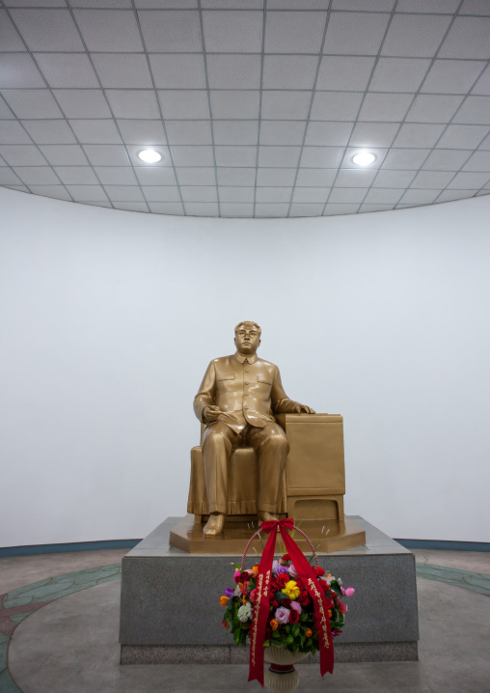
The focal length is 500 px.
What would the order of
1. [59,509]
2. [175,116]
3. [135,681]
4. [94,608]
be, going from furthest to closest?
1. [59,509]
2. [175,116]
3. [94,608]
4. [135,681]

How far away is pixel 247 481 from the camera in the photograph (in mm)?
3525

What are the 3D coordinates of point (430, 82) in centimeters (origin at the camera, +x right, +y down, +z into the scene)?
(170, -242, 459)

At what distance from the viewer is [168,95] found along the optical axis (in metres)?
4.71

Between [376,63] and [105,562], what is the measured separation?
549cm

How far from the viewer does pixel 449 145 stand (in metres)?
5.48

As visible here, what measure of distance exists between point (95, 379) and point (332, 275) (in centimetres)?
337

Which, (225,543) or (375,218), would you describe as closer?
(225,543)

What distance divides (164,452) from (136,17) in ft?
14.9

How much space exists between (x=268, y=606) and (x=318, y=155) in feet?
16.2

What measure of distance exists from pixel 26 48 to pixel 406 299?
16.2ft

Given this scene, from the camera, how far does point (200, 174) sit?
19.6 ft

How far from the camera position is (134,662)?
2814 millimetres

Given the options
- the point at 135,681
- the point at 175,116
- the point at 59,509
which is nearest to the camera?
the point at 135,681

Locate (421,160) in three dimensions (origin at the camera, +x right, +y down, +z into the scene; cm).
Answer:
(203, -213, 575)

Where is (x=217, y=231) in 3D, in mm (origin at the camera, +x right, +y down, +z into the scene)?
(-379, -1591, 6906)

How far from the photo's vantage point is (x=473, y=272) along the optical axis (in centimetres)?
634

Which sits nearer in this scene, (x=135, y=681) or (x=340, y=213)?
(x=135, y=681)

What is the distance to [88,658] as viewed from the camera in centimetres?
286

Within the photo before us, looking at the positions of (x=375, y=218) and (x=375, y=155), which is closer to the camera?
(x=375, y=155)

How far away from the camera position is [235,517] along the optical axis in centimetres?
356

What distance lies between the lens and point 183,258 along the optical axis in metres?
6.76

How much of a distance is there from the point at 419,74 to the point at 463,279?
2.74m
